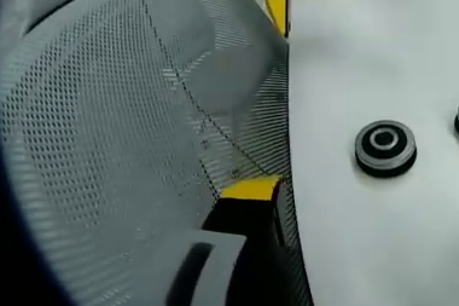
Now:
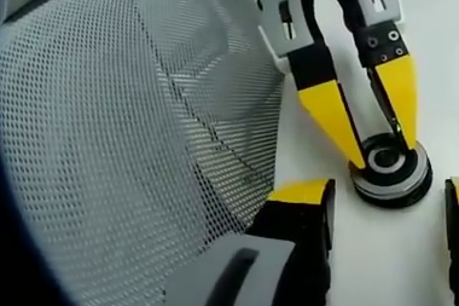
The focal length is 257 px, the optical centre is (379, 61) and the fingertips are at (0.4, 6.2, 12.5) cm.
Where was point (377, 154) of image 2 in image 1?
[377, 134]
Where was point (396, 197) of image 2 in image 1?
[390, 168]
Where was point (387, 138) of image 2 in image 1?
[386, 123]
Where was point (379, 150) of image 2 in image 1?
[379, 132]
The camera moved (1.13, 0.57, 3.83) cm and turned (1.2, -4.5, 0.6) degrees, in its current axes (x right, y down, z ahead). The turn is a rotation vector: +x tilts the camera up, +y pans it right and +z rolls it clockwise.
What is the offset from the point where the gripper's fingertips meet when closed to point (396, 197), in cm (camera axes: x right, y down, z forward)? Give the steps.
In image 1: (390, 168)
Lens distortion: too large to triangulate
Depth by eye ≈ 11.4 cm
Right of the camera ≈ 0.8 cm
Down from the camera ≈ 6.7 cm
Offset = (right, down, depth) - fingertips = (0.8, 6.7, 11.4) - (0.4, 6.2, 12.5) = (0.4, 0.5, -1.1) cm
Would closing now pinch that exact spot? yes
